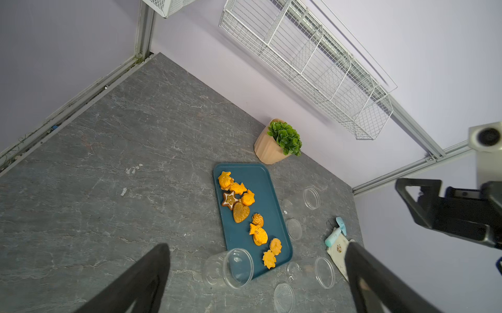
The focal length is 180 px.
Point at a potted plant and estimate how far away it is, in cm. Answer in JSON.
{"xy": [278, 144], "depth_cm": 55.9}
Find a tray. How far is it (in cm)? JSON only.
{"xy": [251, 174], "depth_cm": 60.6}
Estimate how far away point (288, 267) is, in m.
0.520
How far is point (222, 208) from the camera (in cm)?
48.7
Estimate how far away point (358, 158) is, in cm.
85.1
